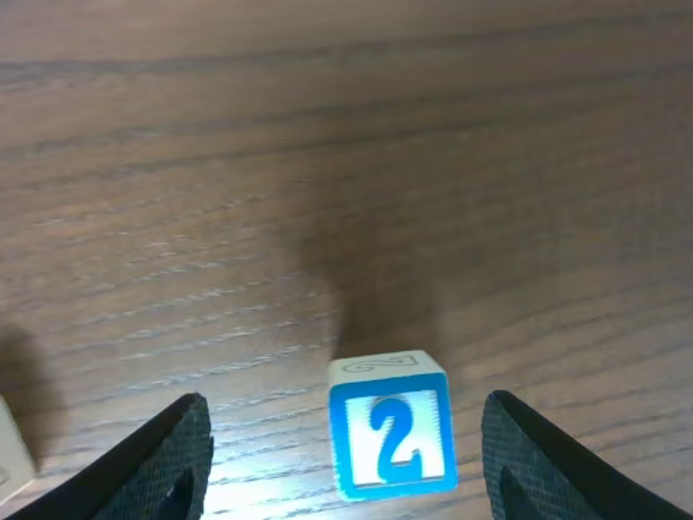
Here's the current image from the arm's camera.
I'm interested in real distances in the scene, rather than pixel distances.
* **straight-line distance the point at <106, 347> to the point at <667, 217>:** 18 centimetres.
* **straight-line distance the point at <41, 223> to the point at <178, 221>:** 4 centimetres.
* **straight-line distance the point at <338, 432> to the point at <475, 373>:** 6 centimetres.
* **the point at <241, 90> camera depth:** 15 centimetres.
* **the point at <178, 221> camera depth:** 14 centimetres.
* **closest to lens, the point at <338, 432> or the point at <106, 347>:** The point at <338, 432>.
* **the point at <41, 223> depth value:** 14 centimetres.
